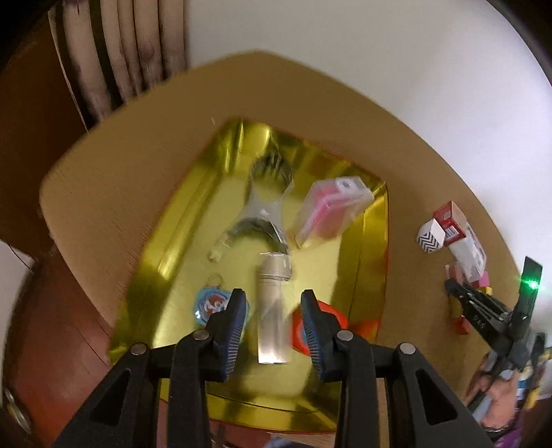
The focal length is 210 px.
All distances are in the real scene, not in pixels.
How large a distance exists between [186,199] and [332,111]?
29.3 cm

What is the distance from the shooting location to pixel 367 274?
0.181 meters

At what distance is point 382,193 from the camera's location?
0.193 m

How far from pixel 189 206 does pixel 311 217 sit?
4.15 inches

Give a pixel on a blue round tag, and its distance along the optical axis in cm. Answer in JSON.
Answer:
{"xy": [210, 305], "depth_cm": 14.2}

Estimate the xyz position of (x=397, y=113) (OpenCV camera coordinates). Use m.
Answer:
(0.294, -0.291, 0.375)

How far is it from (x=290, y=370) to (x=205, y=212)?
164 millimetres

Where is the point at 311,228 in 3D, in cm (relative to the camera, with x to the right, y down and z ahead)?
(3.2, -0.7, 17.8)

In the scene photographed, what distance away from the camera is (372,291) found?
0.540 feet

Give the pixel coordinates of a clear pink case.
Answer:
(331,210)

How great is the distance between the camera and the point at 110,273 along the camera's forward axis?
0.513 feet

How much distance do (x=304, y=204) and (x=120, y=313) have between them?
0.165 meters

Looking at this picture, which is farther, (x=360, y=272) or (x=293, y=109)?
(x=293, y=109)

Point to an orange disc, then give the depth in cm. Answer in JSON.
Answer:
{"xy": [297, 334], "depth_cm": 15.2}

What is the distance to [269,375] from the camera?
0.500 ft

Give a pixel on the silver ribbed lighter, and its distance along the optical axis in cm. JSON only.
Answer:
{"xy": [273, 309], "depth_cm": 15.0}

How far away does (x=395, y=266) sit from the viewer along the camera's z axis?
216mm

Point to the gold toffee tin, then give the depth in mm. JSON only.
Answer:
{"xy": [179, 241], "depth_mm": 171}

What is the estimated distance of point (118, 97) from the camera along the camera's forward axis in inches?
17.49

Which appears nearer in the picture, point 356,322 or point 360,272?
point 356,322

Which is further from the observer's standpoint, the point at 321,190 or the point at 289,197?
the point at 289,197

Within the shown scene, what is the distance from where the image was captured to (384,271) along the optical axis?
0.156 metres
